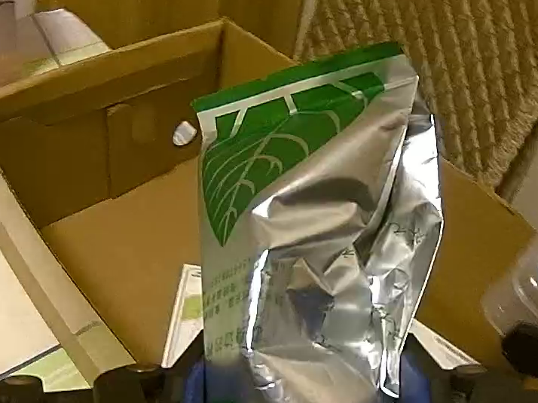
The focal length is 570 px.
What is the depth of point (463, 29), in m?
0.722
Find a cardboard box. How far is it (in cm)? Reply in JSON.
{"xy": [87, 185], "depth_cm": 40.4}
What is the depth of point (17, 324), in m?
0.337
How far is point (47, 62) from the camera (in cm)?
55.4
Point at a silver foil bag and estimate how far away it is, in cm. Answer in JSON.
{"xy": [318, 168], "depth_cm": 13.8}
